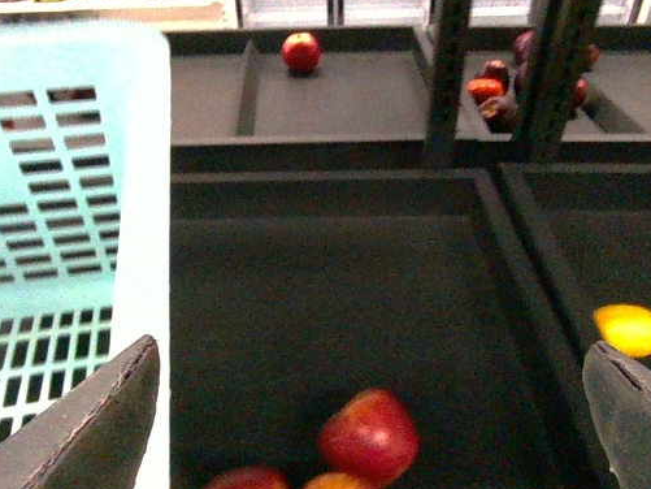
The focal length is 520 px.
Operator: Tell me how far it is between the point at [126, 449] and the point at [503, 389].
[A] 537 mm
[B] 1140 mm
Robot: A
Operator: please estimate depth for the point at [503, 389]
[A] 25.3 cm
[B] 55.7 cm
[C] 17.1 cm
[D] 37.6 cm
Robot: B
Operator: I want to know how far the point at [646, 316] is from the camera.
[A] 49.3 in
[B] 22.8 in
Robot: B
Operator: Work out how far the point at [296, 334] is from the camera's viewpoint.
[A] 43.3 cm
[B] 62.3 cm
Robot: B
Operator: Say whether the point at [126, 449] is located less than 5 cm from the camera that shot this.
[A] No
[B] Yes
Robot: A
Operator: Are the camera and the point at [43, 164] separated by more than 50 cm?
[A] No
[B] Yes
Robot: A
